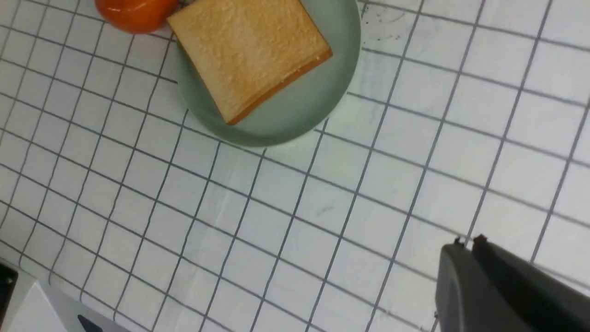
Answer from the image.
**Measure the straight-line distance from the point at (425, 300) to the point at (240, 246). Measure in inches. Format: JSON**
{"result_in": 6.9}

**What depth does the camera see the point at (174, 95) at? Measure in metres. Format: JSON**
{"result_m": 0.456}

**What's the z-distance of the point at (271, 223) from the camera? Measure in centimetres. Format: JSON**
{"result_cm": 39.6}

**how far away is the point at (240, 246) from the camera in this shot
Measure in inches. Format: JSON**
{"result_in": 16.0}

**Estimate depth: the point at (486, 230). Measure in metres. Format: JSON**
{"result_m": 0.326}

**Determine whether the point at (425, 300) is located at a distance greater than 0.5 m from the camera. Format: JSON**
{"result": false}

